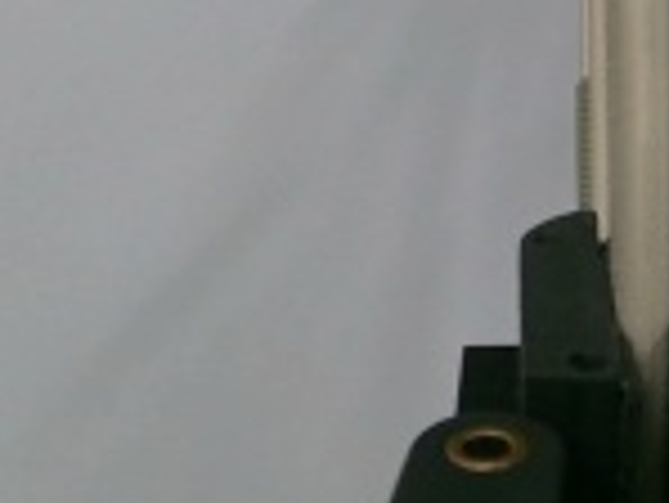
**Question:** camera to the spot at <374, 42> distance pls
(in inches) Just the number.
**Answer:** 13.8

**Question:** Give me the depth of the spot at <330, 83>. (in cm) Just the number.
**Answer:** 34.2

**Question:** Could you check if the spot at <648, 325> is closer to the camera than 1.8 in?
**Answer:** no

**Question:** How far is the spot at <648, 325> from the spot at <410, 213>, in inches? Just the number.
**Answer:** 8.5

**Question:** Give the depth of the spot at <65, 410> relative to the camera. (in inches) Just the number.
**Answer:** 11.2

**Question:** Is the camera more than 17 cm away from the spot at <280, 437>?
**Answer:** yes

